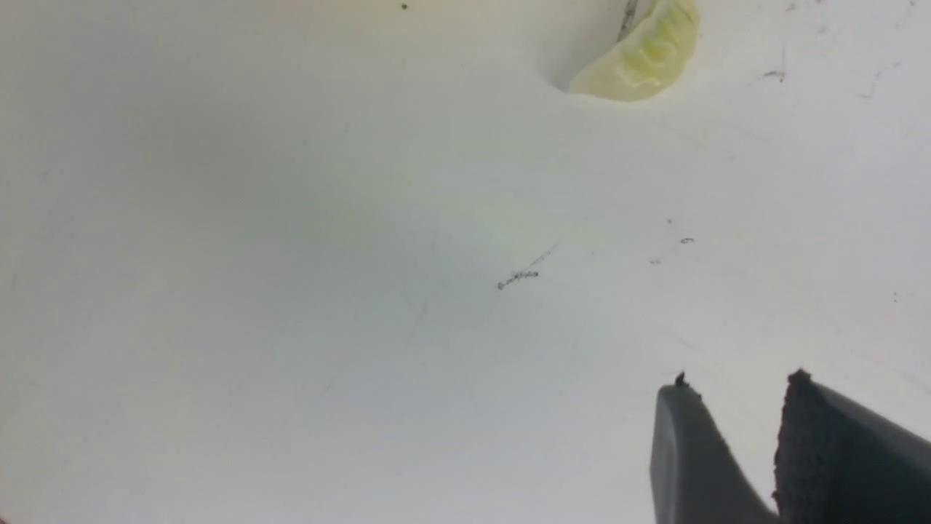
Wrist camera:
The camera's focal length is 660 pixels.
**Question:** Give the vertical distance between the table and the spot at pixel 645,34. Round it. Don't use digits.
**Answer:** two centimetres

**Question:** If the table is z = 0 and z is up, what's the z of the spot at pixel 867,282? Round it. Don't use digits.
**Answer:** zero centimetres

